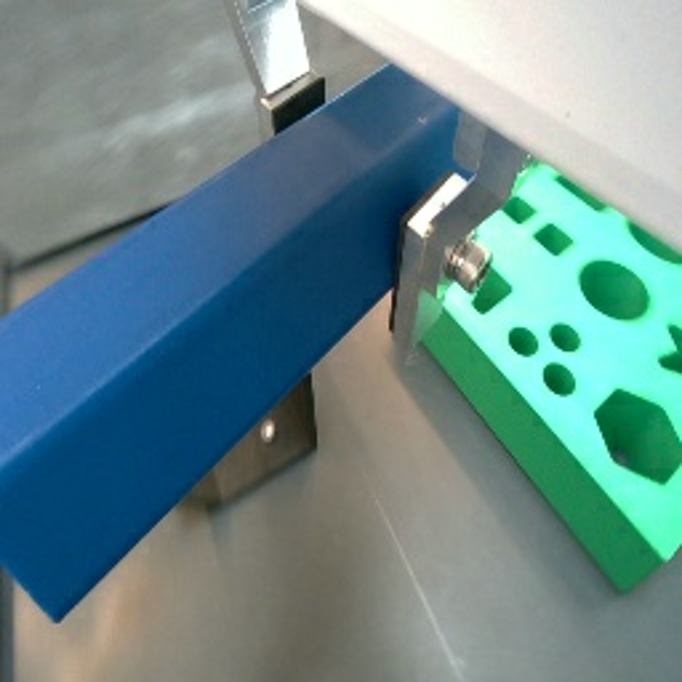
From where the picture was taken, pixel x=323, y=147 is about 11.3 centimeters away.
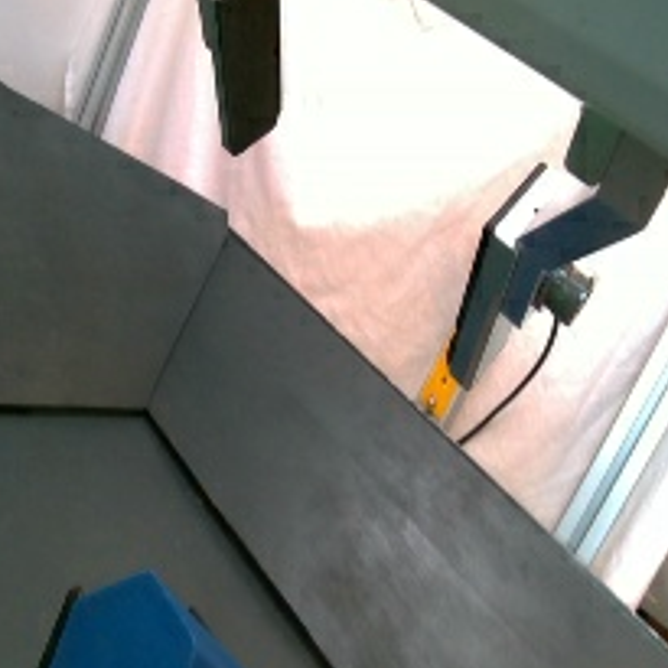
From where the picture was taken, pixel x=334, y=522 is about 45.9 centimeters away.
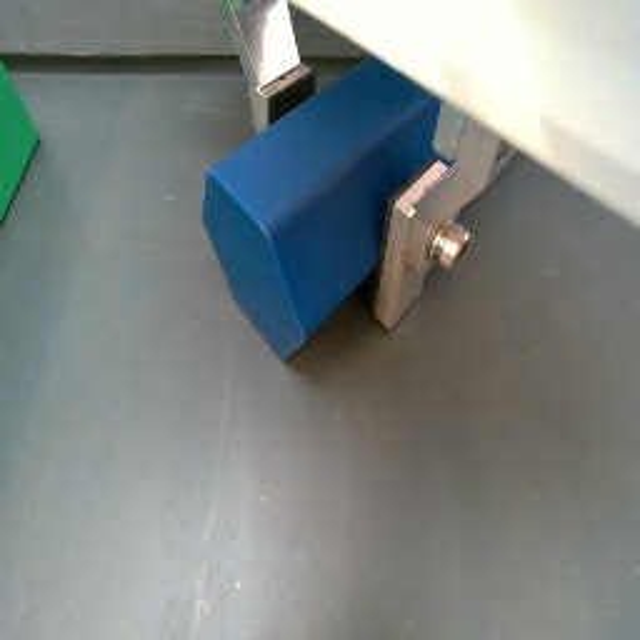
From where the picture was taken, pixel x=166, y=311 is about 14.4 centimeters away.
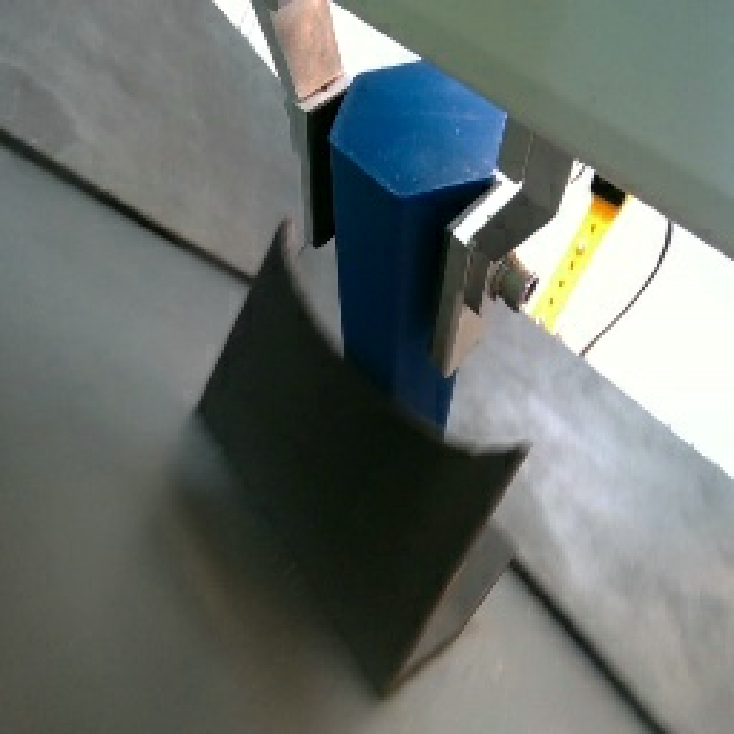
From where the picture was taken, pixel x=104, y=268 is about 25.0 centimeters away.
